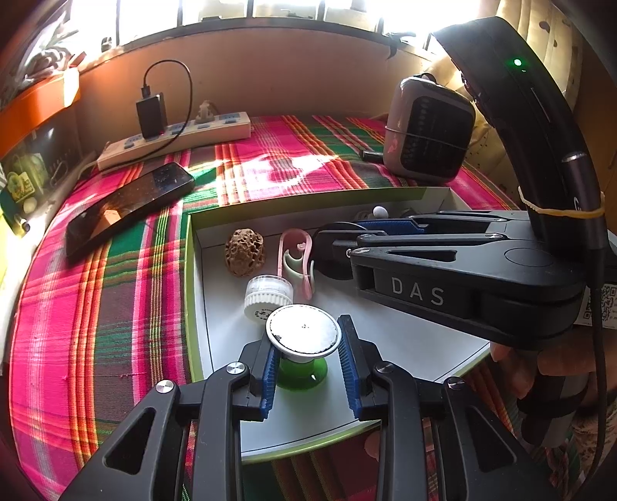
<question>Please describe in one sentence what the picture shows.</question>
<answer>A black gripper reaches into a shallow white tray of small objects on a plaid tablecloth, with a second black device marked "DAS" held by a hand on the right and a phone and power strip nearby.</answer>
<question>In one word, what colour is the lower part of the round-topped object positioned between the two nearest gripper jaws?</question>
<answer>Green</answer>
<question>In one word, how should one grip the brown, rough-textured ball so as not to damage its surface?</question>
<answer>Gently</answer>
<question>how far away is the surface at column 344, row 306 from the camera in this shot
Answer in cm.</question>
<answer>15.1 centimeters</answer>
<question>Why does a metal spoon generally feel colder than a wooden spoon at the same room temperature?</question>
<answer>Metal conducts heat away from the skin more quickly than wood does.</answer>
